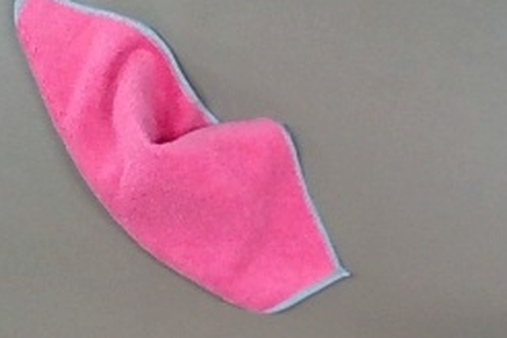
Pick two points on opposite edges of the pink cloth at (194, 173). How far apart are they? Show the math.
Real size ≈ 26.7 cm
Opposite edges: (25, 51), (339, 278)
Apparent size = sqrt((339 - 25)^2 + (278 - 51)^2) = 387 px
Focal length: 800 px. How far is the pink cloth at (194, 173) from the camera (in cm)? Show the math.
Depth = focal length * real size / apparent size = 800 * 26.7 / 387 = 55.2 cm
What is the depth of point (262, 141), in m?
0.550
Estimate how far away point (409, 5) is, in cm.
54.9
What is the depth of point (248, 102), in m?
0.554
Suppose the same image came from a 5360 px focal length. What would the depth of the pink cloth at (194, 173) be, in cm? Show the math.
Depth = focal length * real size / apparent size = 5360 * 26.7 / 387 = 369.8 cm
